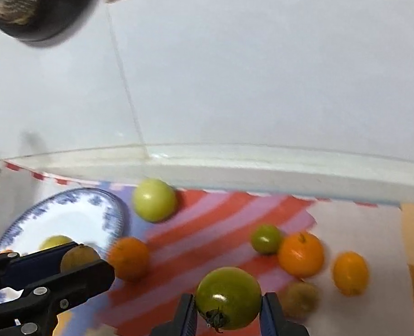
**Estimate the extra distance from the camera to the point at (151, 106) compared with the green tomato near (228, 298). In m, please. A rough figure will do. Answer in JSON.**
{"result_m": 0.22}

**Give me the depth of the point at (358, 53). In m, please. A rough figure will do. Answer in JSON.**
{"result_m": 0.21}

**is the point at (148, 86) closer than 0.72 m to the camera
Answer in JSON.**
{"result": true}

